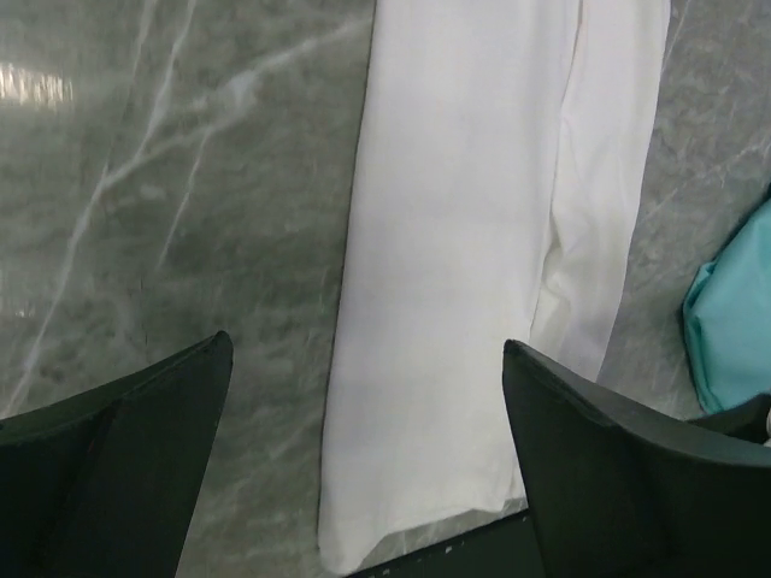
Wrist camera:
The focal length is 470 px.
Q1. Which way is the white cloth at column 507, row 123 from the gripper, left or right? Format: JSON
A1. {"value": "right"}

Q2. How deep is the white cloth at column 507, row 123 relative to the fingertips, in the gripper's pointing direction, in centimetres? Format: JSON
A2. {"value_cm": 17.2}

